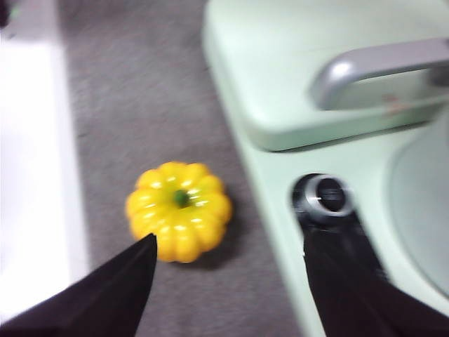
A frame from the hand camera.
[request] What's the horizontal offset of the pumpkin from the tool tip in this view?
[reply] 0.039 m left, roughly.
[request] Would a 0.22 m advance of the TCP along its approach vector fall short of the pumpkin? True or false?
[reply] False.
